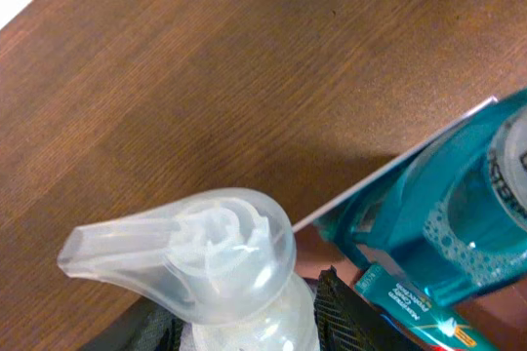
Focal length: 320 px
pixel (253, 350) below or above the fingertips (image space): below
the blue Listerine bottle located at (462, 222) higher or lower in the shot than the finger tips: higher
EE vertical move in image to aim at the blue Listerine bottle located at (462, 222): up
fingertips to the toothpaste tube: 5.6 inches
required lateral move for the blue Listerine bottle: right
